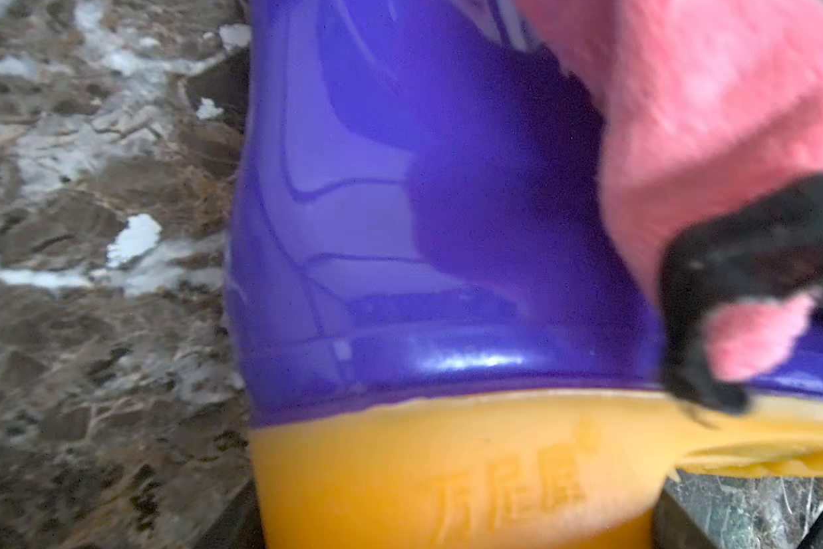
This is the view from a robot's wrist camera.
range to the yellow heel block at pixel <436, 505>	0.07 metres.
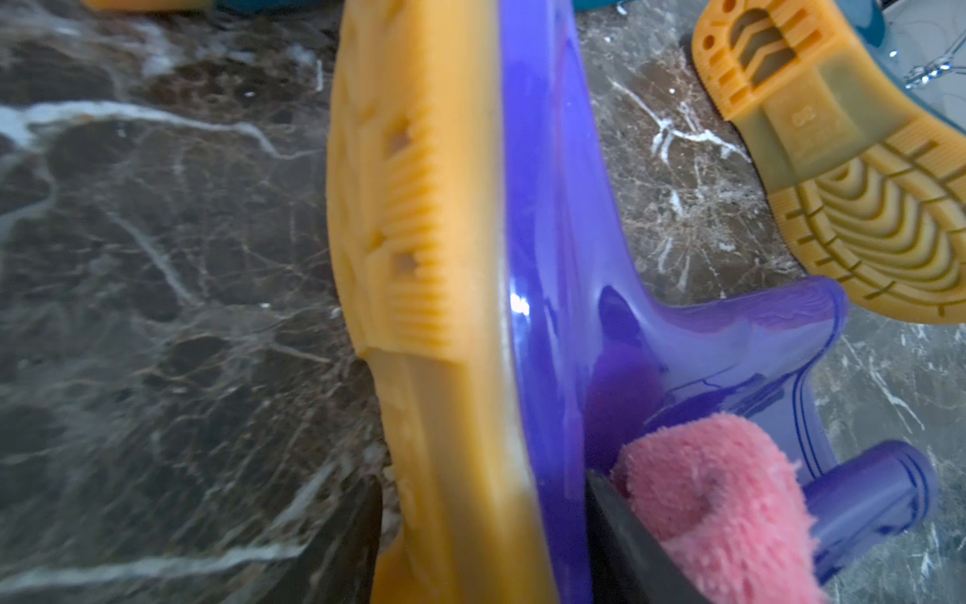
range to the sole at pixel <860, 162>	0.20 metres.
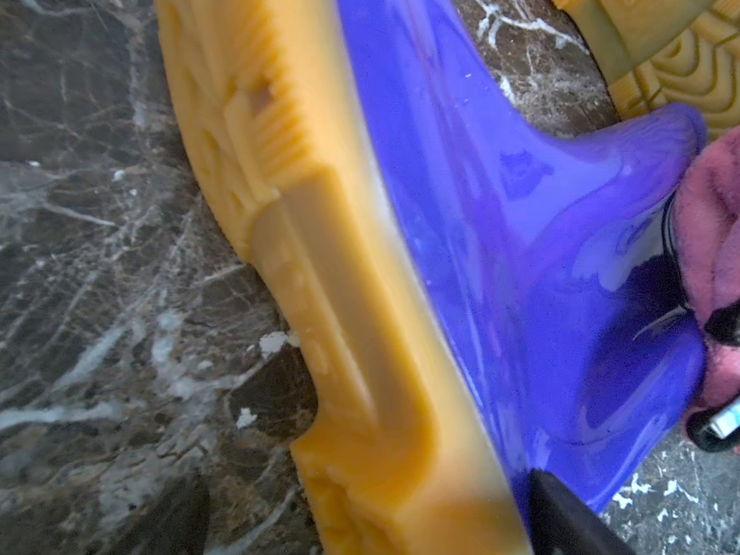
range to the sole at pixel <703, 37>	0.20 metres.
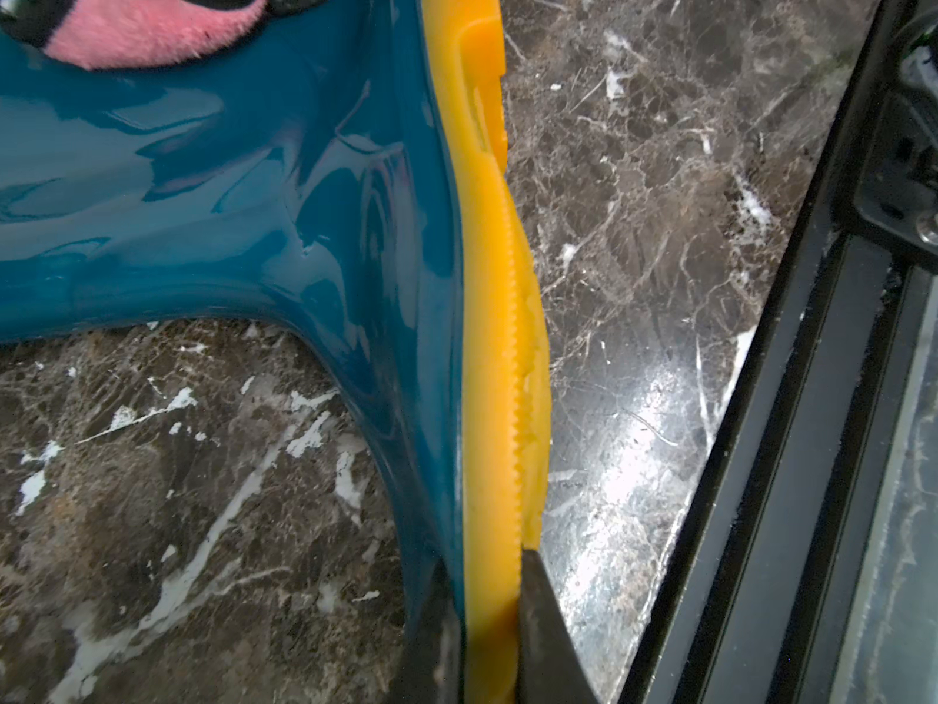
range to the glossy teal rubber boot at pixel <278, 182>	0.17 metres.
